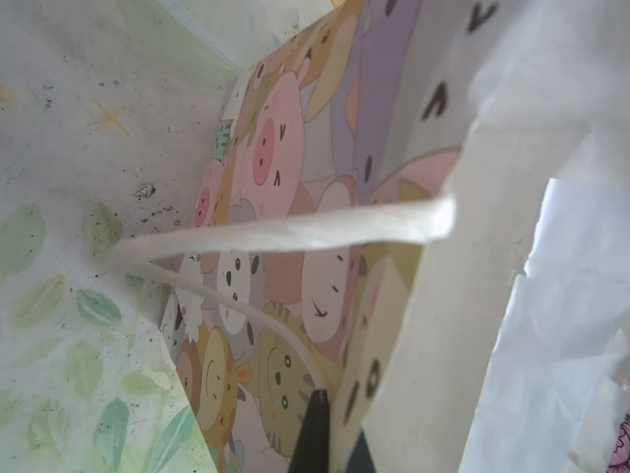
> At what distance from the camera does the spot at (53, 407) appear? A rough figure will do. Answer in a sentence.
From the viewpoint of this photo, the spot at (53, 407) is 23 cm away.
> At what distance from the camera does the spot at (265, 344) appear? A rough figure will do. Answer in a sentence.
From the viewpoint of this photo, the spot at (265, 344) is 14 cm away.
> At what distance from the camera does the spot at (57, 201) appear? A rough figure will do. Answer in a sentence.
From the viewpoint of this photo, the spot at (57, 201) is 24 cm away.
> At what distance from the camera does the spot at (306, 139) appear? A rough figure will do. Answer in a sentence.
From the viewpoint of this photo, the spot at (306, 139) is 13 cm away.
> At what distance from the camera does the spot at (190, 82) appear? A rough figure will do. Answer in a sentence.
From the viewpoint of this photo, the spot at (190, 82) is 32 cm away.
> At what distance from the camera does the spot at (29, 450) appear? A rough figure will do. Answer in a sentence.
From the viewpoint of this photo, the spot at (29, 450) is 22 cm away.
